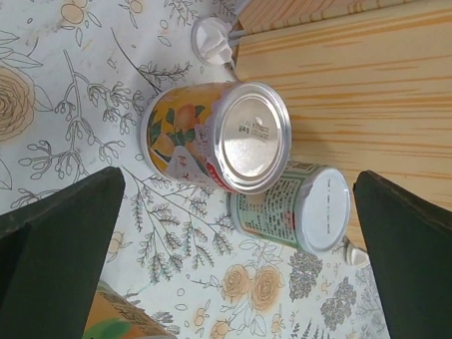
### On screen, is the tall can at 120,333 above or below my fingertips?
below

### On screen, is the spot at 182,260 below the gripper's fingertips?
yes

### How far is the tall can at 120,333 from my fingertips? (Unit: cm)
8.1 centimeters

